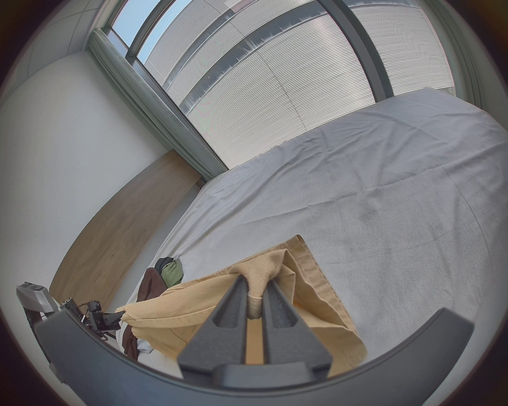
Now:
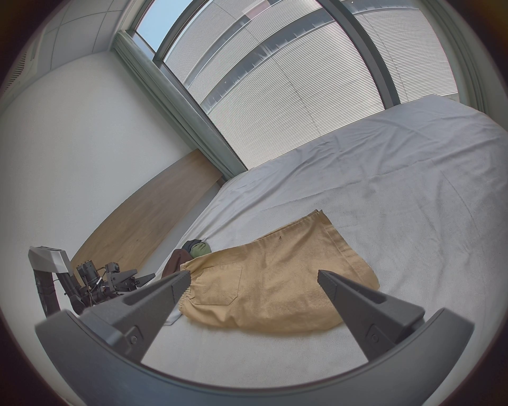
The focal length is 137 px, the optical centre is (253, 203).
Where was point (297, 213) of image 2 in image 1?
[275, 236]
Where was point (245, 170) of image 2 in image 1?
[225, 170]
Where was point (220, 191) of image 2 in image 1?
[198, 194]
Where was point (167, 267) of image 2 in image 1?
[140, 290]
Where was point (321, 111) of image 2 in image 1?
[306, 104]
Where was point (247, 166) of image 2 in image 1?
[228, 166]
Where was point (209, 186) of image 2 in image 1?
[188, 188]
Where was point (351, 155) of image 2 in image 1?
[343, 155]
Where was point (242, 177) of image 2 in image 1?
[221, 178]
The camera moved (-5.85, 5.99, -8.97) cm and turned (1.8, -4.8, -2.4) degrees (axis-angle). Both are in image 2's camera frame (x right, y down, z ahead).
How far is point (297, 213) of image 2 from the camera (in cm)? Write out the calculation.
Match in image 1: (275, 236)
Lens distortion: small
Without the rotation = (275, 236) rotated by (-1.8, 4.8, 2.4) degrees = (286, 242)
Disparity in y = 242 - 213 = 29 px
Pixels from centre = 242 - 203 = 39 px
Depth = (focal length * move down - pixels from centre * move ahead) / disparity = (137 * 5.99 - 39 * (-8.97)) / 29 = (820.63 - (-349.83)) / 29 = 1170.46 / 29 = 40.4 cm
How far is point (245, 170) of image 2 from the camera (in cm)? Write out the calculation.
Match in image 1: (225, 170)
Lens distortion: small
Without the rotation = (225, 170) rotated by (-1.8, 4.8, 2.4) degrees = (238, 174)
Disparity in x = 238 - 245 = -7 px, too small to triangulate
Depth by eye ≈ 135.4 cm
